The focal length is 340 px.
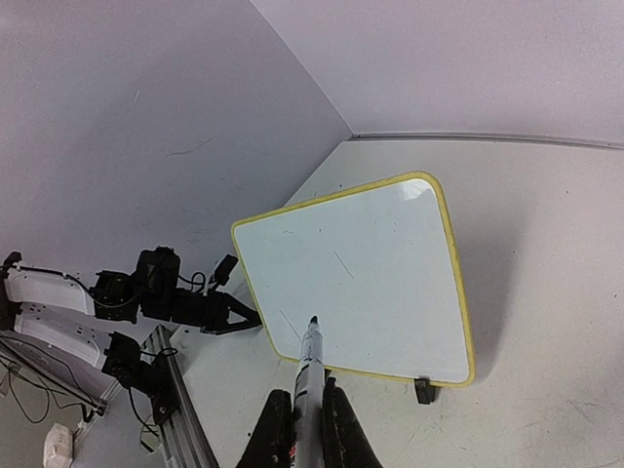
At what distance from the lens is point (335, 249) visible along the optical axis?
1.122ft

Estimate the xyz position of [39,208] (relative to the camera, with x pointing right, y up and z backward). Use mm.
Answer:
(-597, 60, -594)

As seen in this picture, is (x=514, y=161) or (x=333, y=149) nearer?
(x=514, y=161)

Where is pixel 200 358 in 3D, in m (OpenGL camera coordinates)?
(-0.217, -0.257, -0.644)

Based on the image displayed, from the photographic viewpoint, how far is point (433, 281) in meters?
0.274

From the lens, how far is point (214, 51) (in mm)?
705

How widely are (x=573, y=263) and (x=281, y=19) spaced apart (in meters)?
0.777

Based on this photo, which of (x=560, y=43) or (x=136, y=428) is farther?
(x=136, y=428)

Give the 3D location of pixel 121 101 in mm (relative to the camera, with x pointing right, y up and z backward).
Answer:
(-410, 297, -636)

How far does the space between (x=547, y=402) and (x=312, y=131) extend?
2.638 ft

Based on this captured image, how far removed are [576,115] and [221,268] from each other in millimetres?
653

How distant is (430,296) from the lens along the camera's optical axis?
0.920 ft

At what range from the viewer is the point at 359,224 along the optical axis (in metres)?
0.311

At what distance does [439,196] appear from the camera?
25.0 centimetres

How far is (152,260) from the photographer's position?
19.40 inches

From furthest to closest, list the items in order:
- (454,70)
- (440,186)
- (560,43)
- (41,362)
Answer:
(41,362) > (454,70) > (560,43) > (440,186)

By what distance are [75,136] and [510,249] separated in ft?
2.741

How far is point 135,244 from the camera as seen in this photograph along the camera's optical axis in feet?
2.369

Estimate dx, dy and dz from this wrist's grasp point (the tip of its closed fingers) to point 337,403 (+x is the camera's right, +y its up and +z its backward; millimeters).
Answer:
(7, 6, 12)

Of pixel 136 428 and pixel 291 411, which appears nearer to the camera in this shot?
pixel 291 411

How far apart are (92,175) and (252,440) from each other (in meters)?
0.761

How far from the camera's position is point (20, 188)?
561 mm

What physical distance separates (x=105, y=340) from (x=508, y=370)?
653 mm

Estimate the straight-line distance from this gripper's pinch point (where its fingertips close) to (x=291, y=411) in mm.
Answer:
12

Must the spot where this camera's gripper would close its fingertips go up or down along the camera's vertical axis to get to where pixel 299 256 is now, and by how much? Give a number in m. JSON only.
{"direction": "up", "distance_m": 0.026}

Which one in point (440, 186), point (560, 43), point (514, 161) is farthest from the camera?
point (514, 161)

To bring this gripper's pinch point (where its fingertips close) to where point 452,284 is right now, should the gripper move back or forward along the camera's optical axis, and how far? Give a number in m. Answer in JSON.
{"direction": "forward", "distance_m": 0.169}
